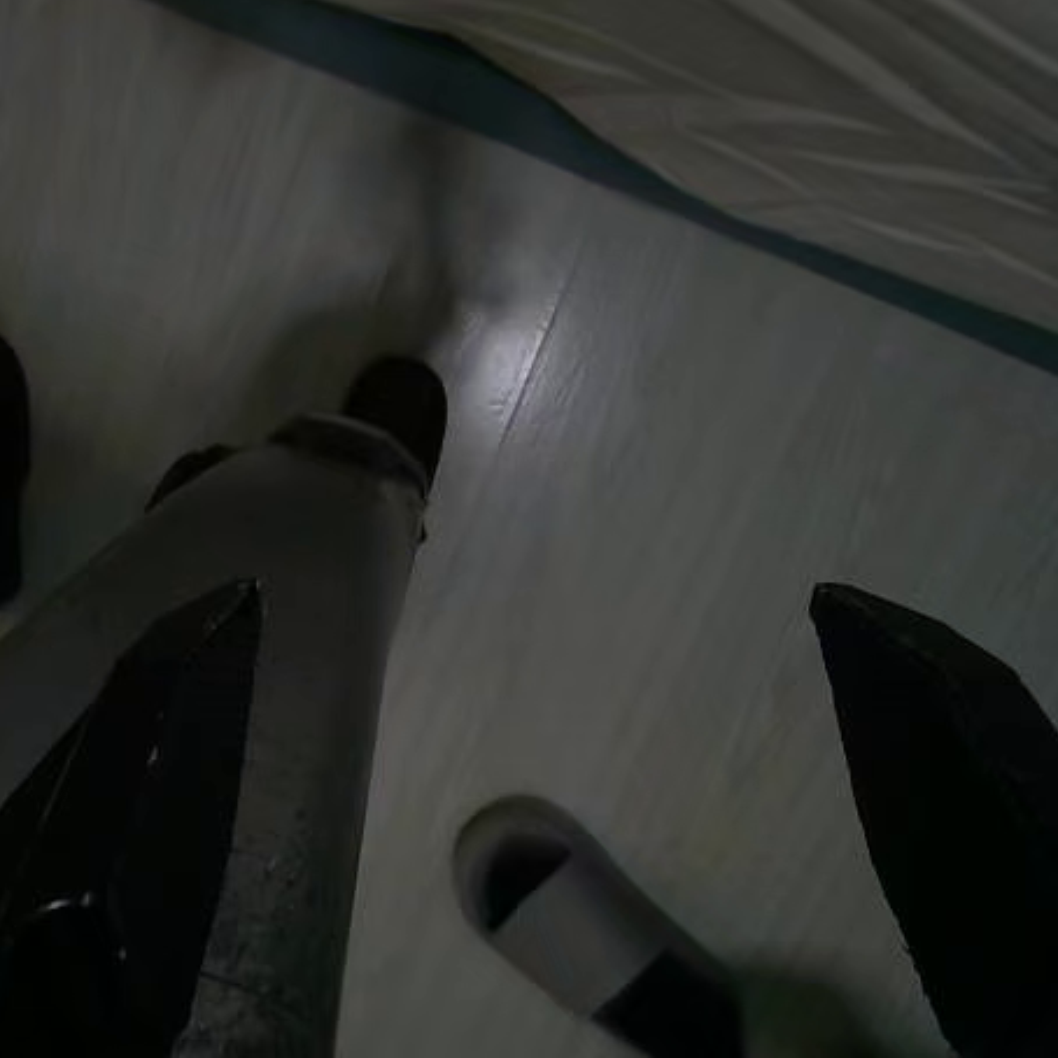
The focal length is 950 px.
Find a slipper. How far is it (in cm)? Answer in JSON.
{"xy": [569, 905], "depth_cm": 66.3}
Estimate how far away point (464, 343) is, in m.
0.598
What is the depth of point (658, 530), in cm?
62.5
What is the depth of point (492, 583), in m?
0.640
